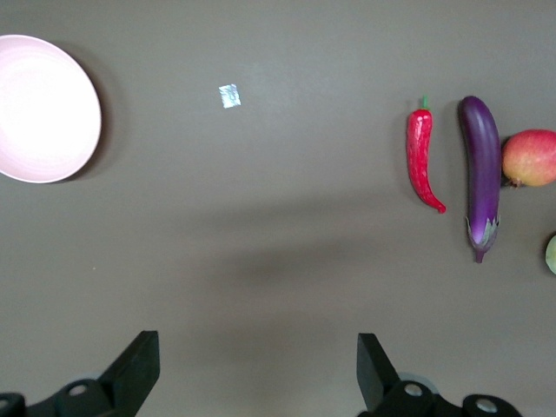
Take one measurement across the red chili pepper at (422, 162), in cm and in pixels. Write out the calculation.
Physical span ≈ 14.4 cm
Edges: (415, 110), (429, 206)
Span in the image = √((429 − 415)² + (206 − 110)²) = 97 px
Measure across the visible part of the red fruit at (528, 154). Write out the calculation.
Physical span ≈ 7.6 cm
Edges: (528, 129), (528, 186)
Span in the image = 186 − 129 = 57 px
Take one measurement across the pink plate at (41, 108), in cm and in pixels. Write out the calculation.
Physical span ≈ 18.9 cm
Edges: (50, 43), (50, 182)
Span in the image = 182 − 43 = 139 px
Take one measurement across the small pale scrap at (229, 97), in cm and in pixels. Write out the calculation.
Physical span ≈ 3.3 cm
Edges: (226, 84), (232, 107)
Span in the image = √((232 − 226)² + (107 − 84)²) = 24 px
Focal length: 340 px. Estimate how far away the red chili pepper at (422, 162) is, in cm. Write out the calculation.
Distance = focal length × physical span ÷ span in the image = 340 × 14.4 ÷ 97 = 50.5 cm
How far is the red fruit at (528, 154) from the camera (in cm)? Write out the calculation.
Distance = focal length × physical span ÷ span in the image = 340 × 7.6 ÷ 57 = 45.3 cm
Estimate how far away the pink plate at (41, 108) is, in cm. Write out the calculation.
Distance = focal length × physical span ÷ span in the image = 340 × 18.9 ÷ 139 = 46.2 cm
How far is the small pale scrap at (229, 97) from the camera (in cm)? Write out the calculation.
Distance = focal length × physical span ÷ span in the image = 340 × 3.3 ÷ 24 = 46.8 cm
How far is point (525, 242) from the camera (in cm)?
52.7
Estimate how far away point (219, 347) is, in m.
0.570
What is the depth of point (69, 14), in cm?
46.3
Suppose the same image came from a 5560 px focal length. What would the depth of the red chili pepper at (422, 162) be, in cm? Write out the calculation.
Distance = focal length × physical span ÷ span in the image = 5560 × 14.4 ÷ 97 = 825.4 cm
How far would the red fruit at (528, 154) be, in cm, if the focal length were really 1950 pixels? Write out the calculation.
Distance = focal length × physical span ÷ span in the image = 1950 × 7.6 ÷ 57 = 260.0 cm
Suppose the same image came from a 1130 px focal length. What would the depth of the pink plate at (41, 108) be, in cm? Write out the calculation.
Distance = focal length × physical span ÷ span in the image = 1130 × 18.9 ÷ 139 = 153.6 cm
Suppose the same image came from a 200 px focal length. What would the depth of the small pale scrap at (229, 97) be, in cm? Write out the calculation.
Distance = focal length × physical span ÷ span in the image = 200 × 3.3 ÷ 24 = 27.5 cm
